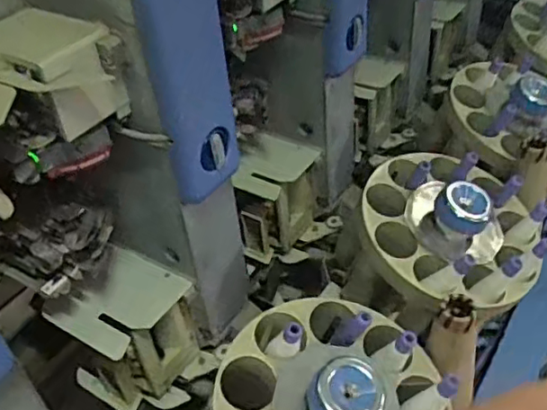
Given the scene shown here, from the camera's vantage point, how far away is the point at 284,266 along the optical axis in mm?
1028

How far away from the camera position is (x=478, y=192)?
2.552 ft

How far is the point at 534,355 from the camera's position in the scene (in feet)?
4.497

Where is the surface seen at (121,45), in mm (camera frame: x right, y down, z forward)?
(-143, -149, 561)

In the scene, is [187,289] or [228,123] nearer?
[228,123]

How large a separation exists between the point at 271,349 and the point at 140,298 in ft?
0.719

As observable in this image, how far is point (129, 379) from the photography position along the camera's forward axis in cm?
80.7

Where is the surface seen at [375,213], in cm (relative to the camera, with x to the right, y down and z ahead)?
(13.6, 1.1, 79.2)

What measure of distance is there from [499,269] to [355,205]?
329 millimetres

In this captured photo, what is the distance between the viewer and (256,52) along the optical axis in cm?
85.6

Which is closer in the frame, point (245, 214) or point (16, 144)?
point (16, 144)

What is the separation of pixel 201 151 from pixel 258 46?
0.258 m

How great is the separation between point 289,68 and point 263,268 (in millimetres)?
326

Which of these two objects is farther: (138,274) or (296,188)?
(296,188)

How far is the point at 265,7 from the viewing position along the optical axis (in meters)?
0.864

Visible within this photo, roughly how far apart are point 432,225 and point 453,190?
0.068m

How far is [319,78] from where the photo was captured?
0.925 meters

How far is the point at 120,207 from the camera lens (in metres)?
0.760

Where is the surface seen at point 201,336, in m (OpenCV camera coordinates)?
(-0.101, 0.186, 0.843)

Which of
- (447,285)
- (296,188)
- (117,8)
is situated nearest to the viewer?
(117,8)

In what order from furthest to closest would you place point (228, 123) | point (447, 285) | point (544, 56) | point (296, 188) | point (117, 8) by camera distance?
point (544, 56), point (296, 188), point (447, 285), point (228, 123), point (117, 8)

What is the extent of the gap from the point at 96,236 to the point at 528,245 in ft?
1.852

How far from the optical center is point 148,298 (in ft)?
2.548
